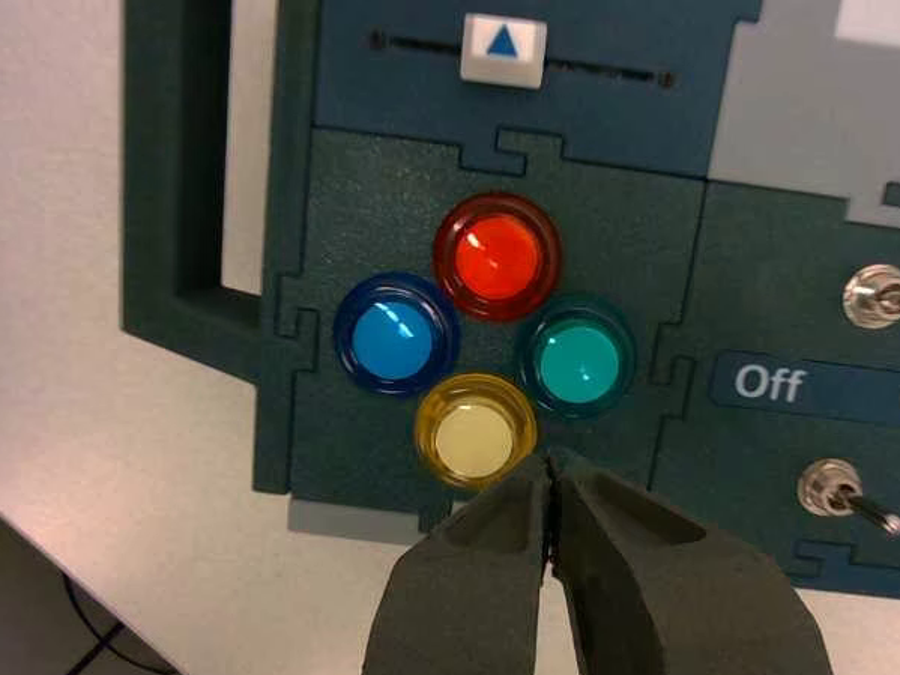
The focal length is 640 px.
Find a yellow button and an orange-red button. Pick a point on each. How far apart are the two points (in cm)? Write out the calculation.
Yellow button: pixel (475, 430), depth ≈ 16.4 cm
Orange-red button: pixel (498, 256), depth ≈ 15.4 cm
Gap in the image plane ≈ 4.3 cm
Depth gap = 16.4 - 15.4 = 1.0 cm
Distance = √(gap in the image plane² + depth gap²) = √(4.3² + 1.0²) = 4.4 cm
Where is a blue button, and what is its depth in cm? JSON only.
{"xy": [397, 335], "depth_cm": 15.8}
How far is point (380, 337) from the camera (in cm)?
15.8
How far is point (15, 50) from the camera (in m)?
0.232
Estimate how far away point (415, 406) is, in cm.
17.1
